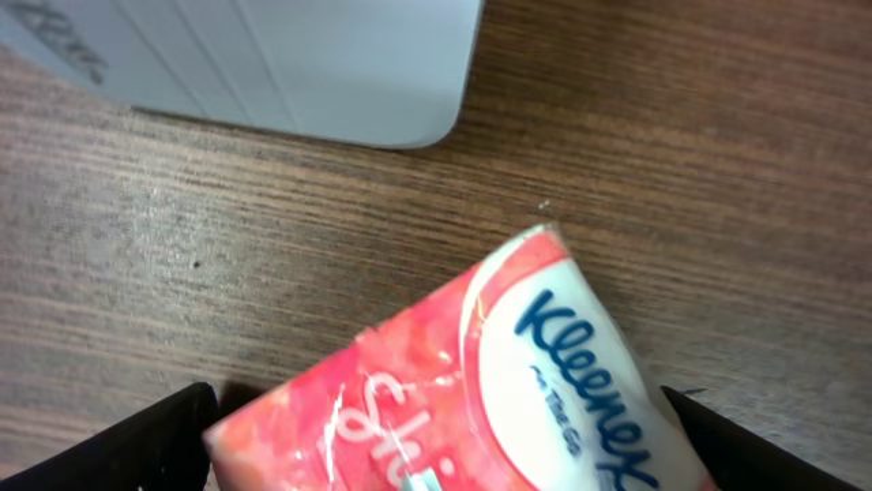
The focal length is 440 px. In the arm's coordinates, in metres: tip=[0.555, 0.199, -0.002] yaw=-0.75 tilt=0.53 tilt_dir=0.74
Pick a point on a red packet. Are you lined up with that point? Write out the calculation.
Red packet: at (488, 394)
Spot straight below the gripper: (430, 406)
Offset right in the image ≈ 0.007 m
Offset up in the image ≈ 0.010 m
Image right, in the arm's axes = (cos(yaw), sin(yaw)) = (cos(-0.75), sin(-0.75)) = (0.732, -0.682)
Image up, in the arm's axes = (-sin(yaw), cos(yaw)) = (0.682, 0.732)
Move = offset right * image right + offset up * image up = 0.007 * (0.732, -0.682) + 0.010 * (0.682, 0.732) = (0.012, 0.003) m
Goal = tip + move = (0.555, 0.199) + (0.012, 0.003) = (0.567, 0.202) m
Distance to move = sqrt(0.012^2 + 0.003^2) = 0.012 m
Lined up (within 0.02 m)? 0.012 < 0.02, so yes
